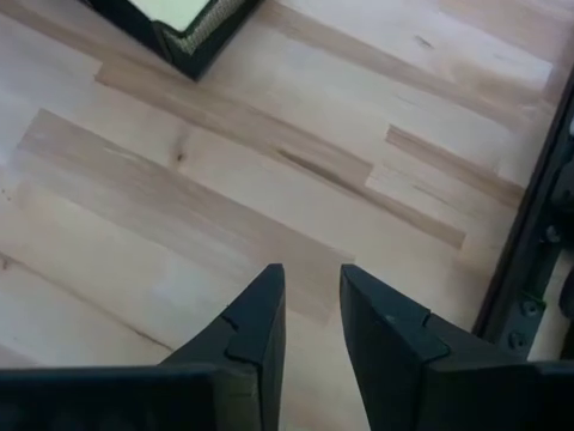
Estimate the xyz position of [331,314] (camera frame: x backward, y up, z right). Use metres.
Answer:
(-0.235, -0.059, 0.027)

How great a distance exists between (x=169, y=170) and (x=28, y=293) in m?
0.110

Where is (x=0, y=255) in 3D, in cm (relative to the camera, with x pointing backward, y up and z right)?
(-23.0, -2.4, -17.1)

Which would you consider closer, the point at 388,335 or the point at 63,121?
the point at 388,335

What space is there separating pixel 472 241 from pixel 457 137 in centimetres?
6.8

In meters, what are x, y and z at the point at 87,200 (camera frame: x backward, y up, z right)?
(-0.236, 0.009, -0.122)

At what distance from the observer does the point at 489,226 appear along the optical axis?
0.809ft

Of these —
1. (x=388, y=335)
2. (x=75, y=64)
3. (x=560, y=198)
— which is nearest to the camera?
(x=388, y=335)

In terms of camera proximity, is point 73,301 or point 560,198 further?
point 73,301

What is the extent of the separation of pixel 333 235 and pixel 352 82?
10.1 cm

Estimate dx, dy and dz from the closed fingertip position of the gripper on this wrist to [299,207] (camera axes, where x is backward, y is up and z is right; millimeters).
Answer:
(-133, 23, -2)

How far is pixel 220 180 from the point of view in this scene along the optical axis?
24.2cm

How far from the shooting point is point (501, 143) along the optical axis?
0.834 feet

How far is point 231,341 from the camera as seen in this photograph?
0.210 ft

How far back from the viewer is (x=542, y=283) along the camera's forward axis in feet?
0.719

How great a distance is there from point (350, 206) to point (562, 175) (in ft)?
0.379

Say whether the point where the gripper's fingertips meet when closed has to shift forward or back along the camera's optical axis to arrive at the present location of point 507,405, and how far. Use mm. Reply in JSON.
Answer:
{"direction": "back", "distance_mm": 67}

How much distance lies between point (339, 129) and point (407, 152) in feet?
0.151

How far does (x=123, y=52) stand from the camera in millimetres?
250

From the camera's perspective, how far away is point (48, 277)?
22.9 cm

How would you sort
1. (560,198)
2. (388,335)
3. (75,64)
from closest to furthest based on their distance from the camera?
(388,335)
(560,198)
(75,64)

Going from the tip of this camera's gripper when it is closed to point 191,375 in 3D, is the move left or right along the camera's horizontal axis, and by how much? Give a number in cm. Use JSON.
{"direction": "left", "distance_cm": 1.8}

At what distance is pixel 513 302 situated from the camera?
8.41 inches

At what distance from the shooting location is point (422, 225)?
245 mm

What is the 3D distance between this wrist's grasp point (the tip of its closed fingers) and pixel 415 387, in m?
0.048

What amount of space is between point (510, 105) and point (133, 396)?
0.289 metres

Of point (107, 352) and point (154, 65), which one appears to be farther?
point (154, 65)
